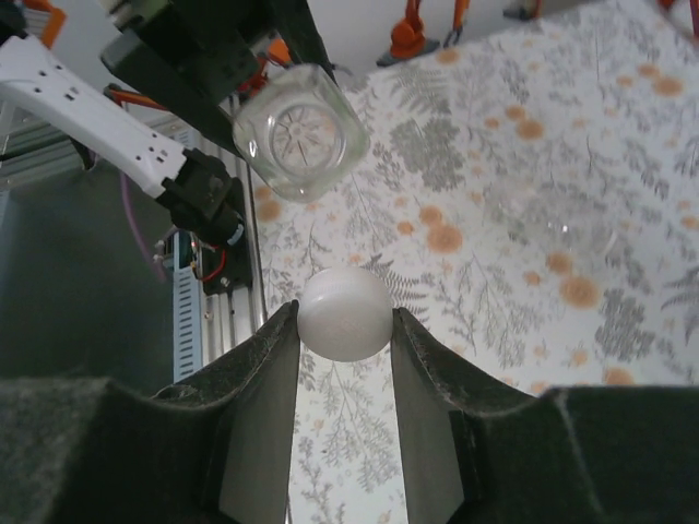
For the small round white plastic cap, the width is 1.2 inches.
